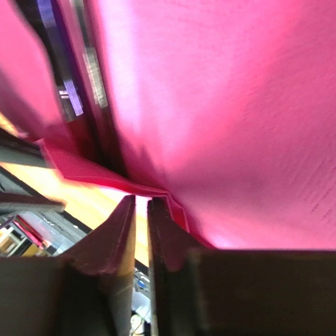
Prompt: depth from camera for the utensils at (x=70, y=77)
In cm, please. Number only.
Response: 11.2

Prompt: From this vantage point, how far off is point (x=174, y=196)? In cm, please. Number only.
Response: 13.8

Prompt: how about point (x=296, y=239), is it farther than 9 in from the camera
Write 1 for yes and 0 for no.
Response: 0

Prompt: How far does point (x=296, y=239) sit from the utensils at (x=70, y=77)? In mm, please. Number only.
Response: 102

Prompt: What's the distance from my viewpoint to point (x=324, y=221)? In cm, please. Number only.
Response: 9.5

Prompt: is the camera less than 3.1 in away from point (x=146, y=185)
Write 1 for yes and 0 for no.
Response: 0

